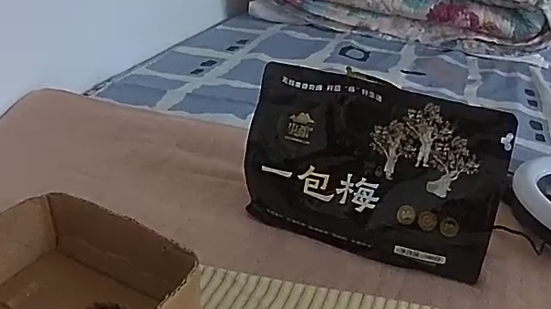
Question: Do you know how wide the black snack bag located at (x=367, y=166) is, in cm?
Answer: Around 15.2cm.

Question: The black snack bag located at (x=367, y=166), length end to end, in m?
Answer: Around 0.232m.

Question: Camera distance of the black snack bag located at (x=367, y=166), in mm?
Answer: Around 487mm.

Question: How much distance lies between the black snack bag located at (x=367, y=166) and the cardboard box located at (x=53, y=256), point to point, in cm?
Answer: Around 28.6cm.

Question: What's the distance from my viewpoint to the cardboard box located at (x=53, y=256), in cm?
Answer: Around 46.8cm.

